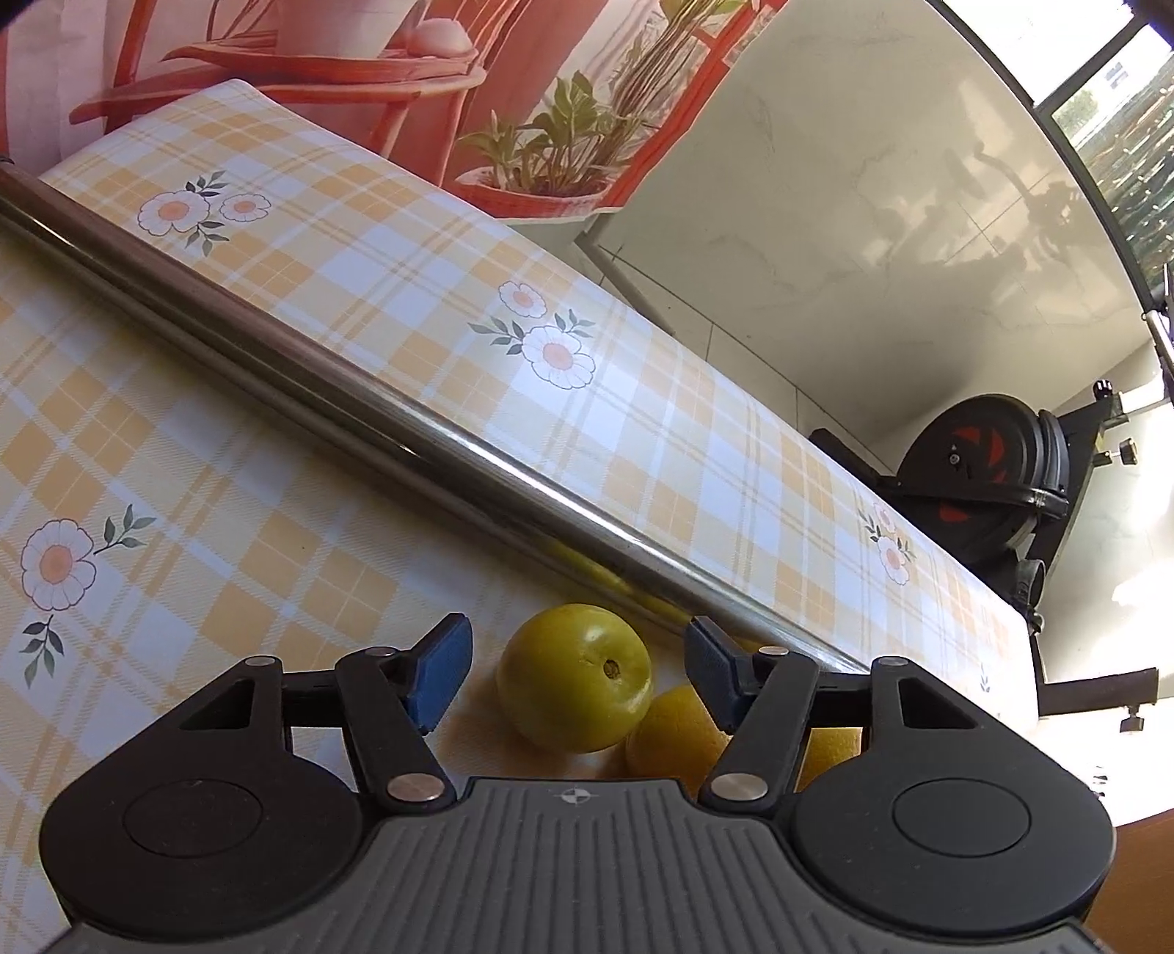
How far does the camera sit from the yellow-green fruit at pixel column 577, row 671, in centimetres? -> About 14.7 centimetres
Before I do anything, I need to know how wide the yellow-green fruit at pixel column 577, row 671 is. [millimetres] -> About 46 millimetres
